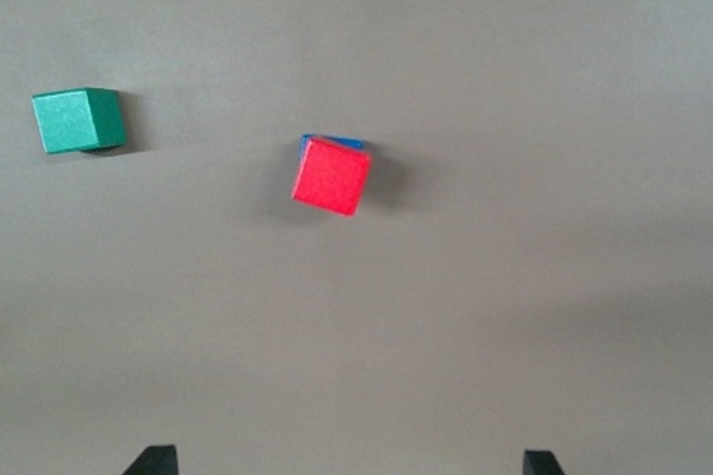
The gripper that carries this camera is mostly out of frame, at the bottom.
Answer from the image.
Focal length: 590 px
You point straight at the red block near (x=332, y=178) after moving three centimetres to the left and eight centimetres up.
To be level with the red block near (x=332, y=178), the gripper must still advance twenty-nine centimetres.
